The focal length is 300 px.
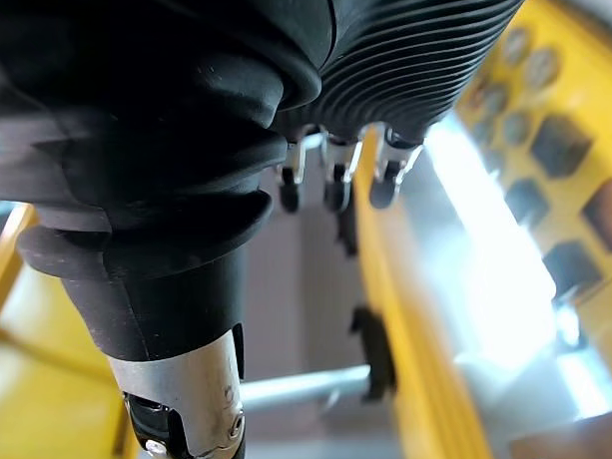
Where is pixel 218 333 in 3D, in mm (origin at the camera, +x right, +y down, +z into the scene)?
(-22, 27, 74)

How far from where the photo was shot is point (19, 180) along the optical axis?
4.8 cm

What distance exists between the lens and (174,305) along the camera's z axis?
0.064 m

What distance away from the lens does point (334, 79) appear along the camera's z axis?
8.5 centimetres

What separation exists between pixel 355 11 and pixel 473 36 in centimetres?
3.6

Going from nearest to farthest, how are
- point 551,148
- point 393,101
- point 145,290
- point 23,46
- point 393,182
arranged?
1. point 23,46
2. point 145,290
3. point 393,101
4. point 393,182
5. point 551,148

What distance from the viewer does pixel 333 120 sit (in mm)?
104

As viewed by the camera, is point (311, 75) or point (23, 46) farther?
point (311, 75)

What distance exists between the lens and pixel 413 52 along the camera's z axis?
8.2cm

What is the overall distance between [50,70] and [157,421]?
81mm

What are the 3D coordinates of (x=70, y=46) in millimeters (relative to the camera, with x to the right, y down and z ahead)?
(-31, -24, 39)

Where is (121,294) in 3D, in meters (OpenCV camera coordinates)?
(-0.037, 0.013, 0.059)

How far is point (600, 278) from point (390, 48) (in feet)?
2.747

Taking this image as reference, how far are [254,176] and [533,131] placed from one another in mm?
905

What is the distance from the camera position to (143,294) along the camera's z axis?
2.38 inches

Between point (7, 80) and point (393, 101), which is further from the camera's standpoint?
point (393, 101)

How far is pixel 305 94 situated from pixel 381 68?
0.100 ft

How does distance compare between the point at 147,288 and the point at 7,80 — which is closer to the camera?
the point at 7,80

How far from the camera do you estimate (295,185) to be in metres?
0.180

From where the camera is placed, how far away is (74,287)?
2.31 inches

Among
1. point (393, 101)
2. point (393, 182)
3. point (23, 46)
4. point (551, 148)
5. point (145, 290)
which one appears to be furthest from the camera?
point (551, 148)

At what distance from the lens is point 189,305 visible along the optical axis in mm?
66
